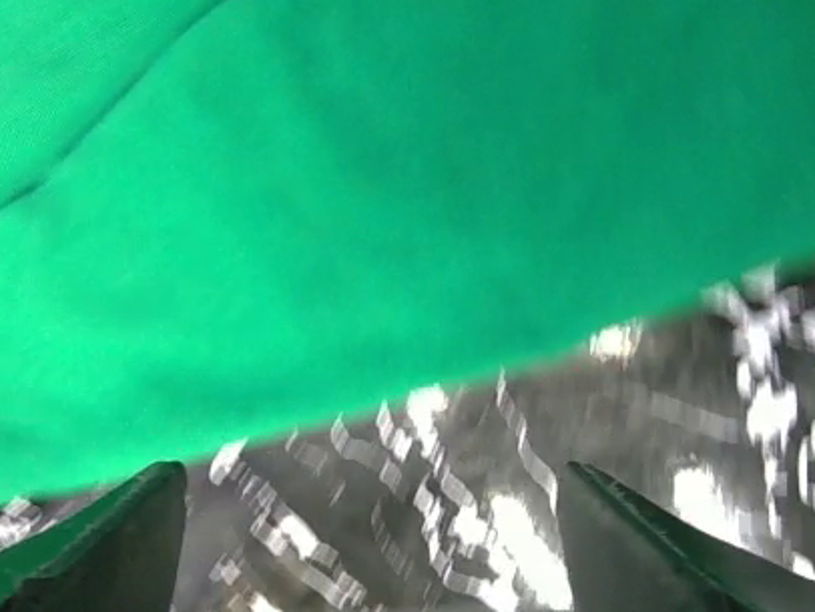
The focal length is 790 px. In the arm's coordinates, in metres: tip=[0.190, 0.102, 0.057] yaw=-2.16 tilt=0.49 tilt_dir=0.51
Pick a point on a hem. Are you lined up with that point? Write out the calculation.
Hem: at (422, 364)
Where the gripper would land: (457, 352)
Error right in the picture ~ -0.008 m
Error up in the picture ~ -0.006 m
Picture right, in the arm's axes = (cos(yaw), sin(yaw)) = (cos(-2.16), sin(-2.16)) = (-0.556, -0.831)
Picture up, in the arm's axes = (-sin(yaw), cos(yaw)) = (0.831, -0.556)
Move = error right * picture right + error up * picture up = -0.008 * (-0.556, -0.831) + (-0.006) * (0.831, -0.556) = (-0.001, 0.010) m
Goal = tip + move = (0.190, 0.102) + (-0.001, 0.010) = (0.189, 0.112) m
Length of the move = sqrt((-0.001)**2 + 0.010**2) = 0.010 m
Lined up (within 0.02 m)? 0.010 < 0.02, so yes
